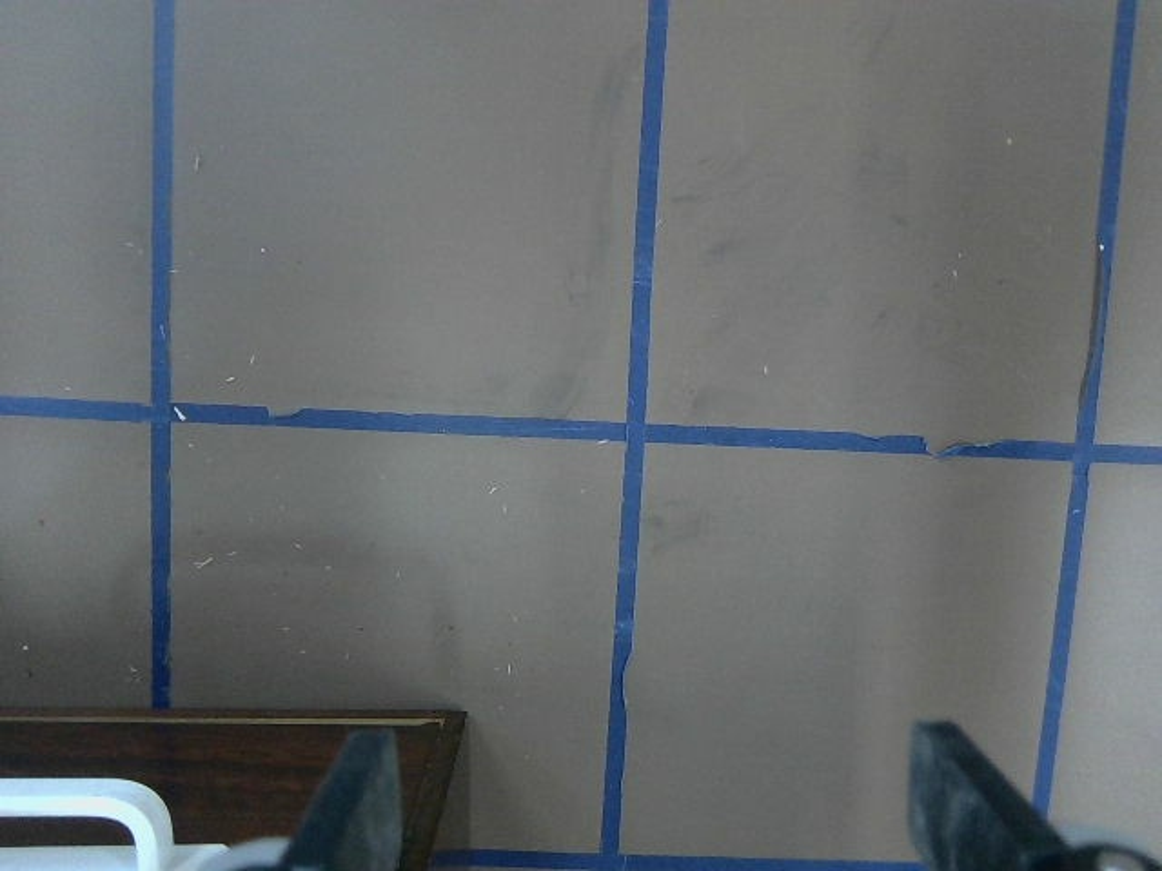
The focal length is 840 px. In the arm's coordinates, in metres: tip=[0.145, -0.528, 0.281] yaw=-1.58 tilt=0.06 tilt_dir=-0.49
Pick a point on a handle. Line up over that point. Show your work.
Handle: at (128, 802)
Where the gripper would land: (596, 522)
Offset right in the picture ≈ -0.163 m
Offset up in the picture ≈ -0.066 m
Picture right, in the arm's axes = (cos(yaw), sin(yaw)) = (cos(-1.58), sin(-1.58)) = (-0.009, -1.000)
Picture up, in the arm's axes = (-sin(yaw), cos(yaw)) = (1.000, -0.009)
Move = offset right × picture right + offset up × picture up = -0.163 × (-0.009, -1.000) + (-0.066) × (1.000, -0.009) = (-0.065, 0.164) m
Goal = tip + move = (0.145, -0.528) + (-0.065, 0.164) = (0.080, -0.364) m
Distance to move = √((-0.065)² + 0.164²) = 0.176 m
Already lined up (within 0.02 m)? 0.176 ≥ 0.02, so no
